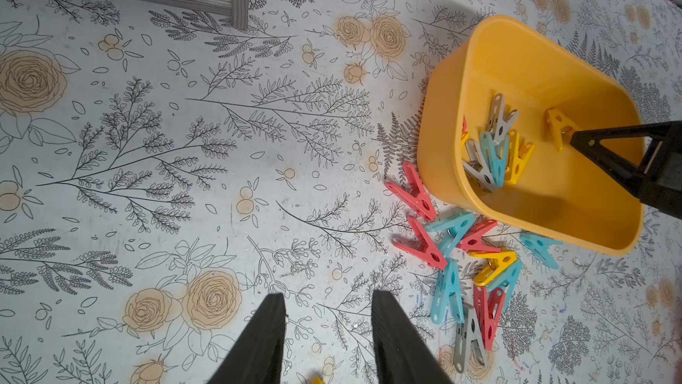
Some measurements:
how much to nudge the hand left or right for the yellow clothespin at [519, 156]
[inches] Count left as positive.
-8.5

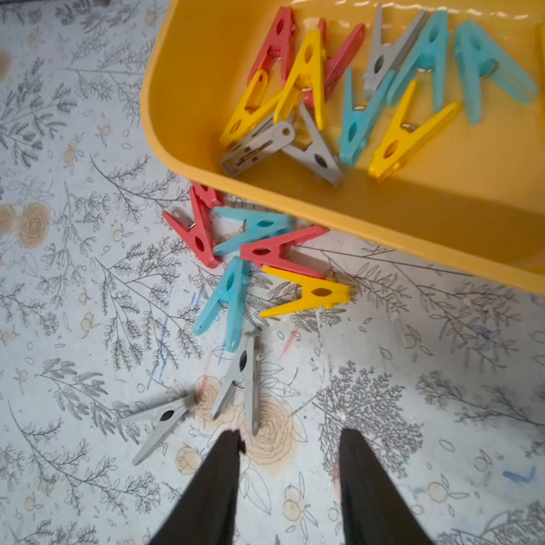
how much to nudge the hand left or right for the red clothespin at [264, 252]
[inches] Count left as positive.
0.7

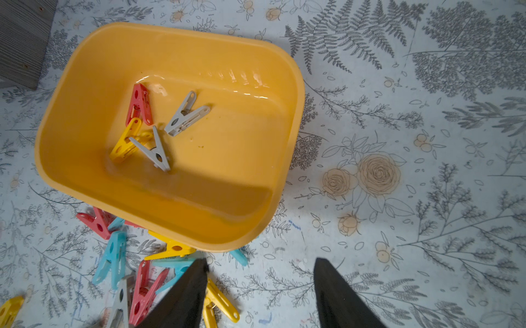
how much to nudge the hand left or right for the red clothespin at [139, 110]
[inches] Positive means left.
6.2

